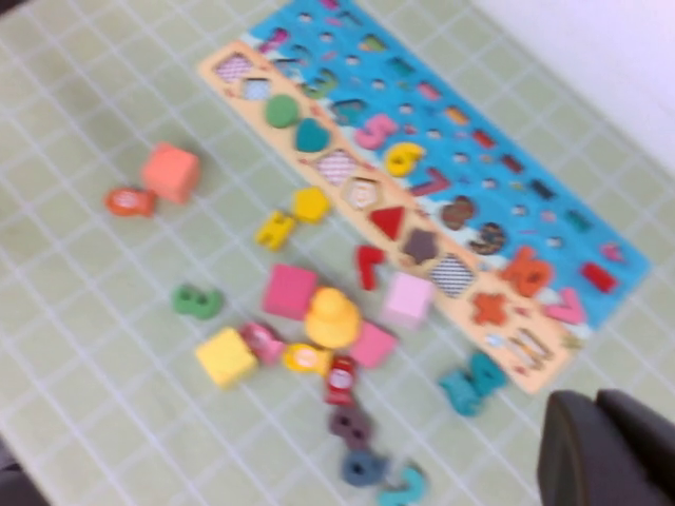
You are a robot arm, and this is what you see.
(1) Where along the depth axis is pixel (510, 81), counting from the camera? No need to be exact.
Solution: 677 millimetres
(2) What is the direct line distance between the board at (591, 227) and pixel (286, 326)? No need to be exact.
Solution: 312 millimetres
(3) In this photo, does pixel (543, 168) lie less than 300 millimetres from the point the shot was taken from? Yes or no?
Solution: no
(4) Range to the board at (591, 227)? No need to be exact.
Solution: 622 millimetres
